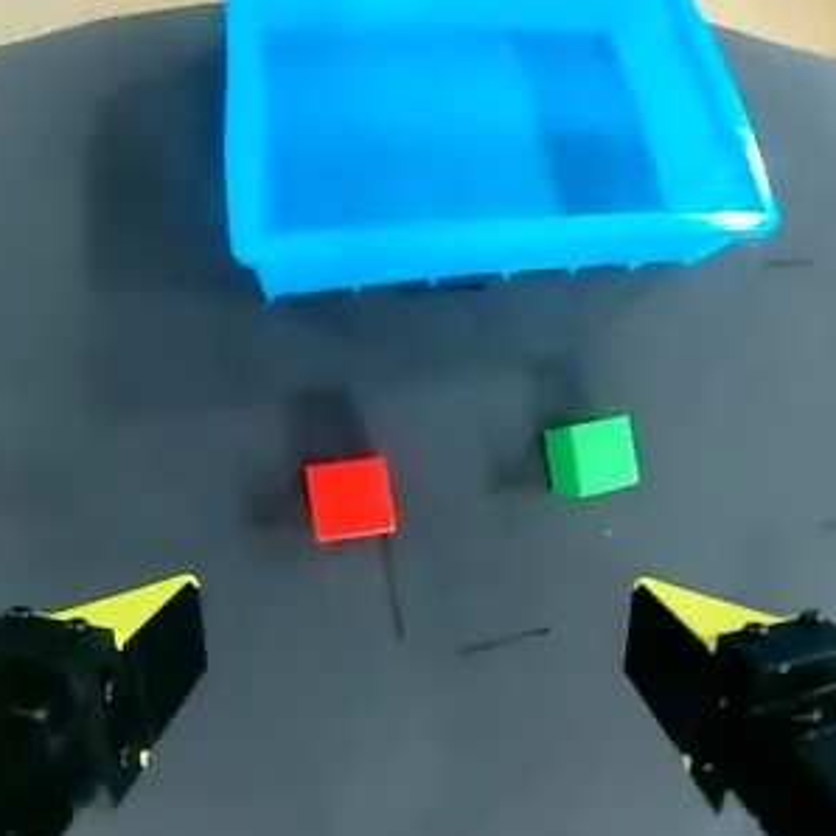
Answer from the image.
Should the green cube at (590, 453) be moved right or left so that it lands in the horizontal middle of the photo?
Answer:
left
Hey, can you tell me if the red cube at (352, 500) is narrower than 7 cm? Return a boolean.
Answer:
True
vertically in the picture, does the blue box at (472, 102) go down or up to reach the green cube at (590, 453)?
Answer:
down
